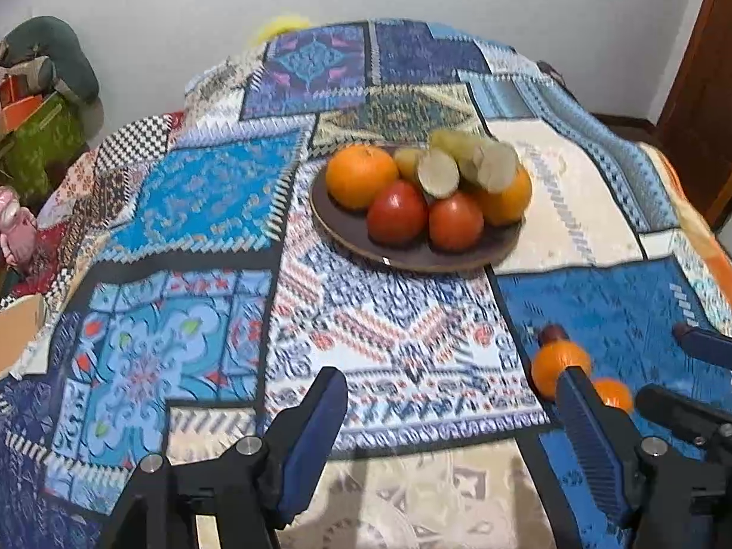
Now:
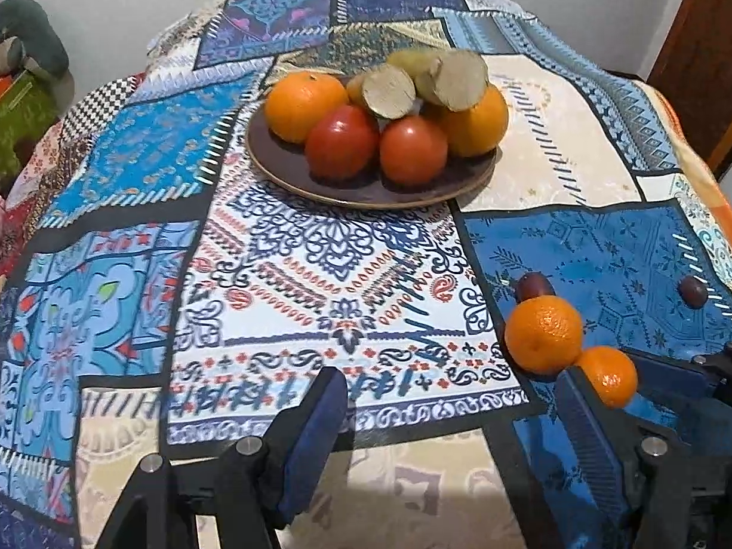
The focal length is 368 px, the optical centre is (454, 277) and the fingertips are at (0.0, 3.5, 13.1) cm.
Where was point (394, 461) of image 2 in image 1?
[452, 462]
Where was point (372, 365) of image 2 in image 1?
[434, 393]
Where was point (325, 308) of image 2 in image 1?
[395, 350]
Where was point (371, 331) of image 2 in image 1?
[431, 368]
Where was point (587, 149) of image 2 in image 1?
[598, 214]
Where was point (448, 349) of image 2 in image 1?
[489, 381]
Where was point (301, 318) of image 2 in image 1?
[376, 357]
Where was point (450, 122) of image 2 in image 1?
[486, 200]
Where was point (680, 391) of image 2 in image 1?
[671, 415]
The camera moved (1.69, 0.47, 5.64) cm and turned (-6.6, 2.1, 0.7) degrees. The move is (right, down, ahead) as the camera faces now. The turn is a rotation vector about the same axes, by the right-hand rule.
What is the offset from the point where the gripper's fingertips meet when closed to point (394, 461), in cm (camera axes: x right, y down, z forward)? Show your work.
Match in image 1: (452, 462)
Lens distortion: large, but it mostly cancels out here
Without the rotation = (452, 462) rotated by (6.6, -2.1, -0.7) degrees = (441, 412)
Parallax in y = 412 - 461 = -49 px
Pixels from centre = 412 - 277 = 135 px
Depth = (focal length × move down - pixels from centre × move ahead) / parallax = (368 × 0.47 - 135 × 5.64) / (-49) = (172.96 - 761.4) / (-49) = -588.44 / (-49) = 12.0 cm
Right of the camera ≈ -2.2 cm
Down from the camera ≈ 6.7 cm
From the fingertips = (right, down, depth) - fingertips = (-2.2, 6.7, 12.0) - (0.0, 3.5, 13.1) = (-2.2, 3.2, -1.1) cm
Between the fingers? no
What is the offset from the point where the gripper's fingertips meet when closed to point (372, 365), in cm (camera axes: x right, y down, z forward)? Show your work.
Match in image 1: (434, 393)
Lens distortion: small
Without the rotation = (434, 393) rotated by (6.6, -2.1, -0.7) degrees = (422, 348)
Parallax in x = 422 - 372 = 50 px
Pixels from centre = 422 - 454 = -32 px
Depth = (focal length × move right - pixels from centre × move ahead) / parallax = (368 × 1.69 - (-32) × 5.64) / 50 = (621.92 - (-180.48)) / 50 = 802.4 / 50 = 16.0 cm
Right of the camera ≈ -3.7 cm
Down from the camera ≈ 4.0 cm
From the fingertips = (right, down, depth) - fingertips = (-3.7, 4.0, 16.0) - (0.0, 3.5, 13.1) = (-3.7, 0.5, 2.9) cm
Between the fingers? no
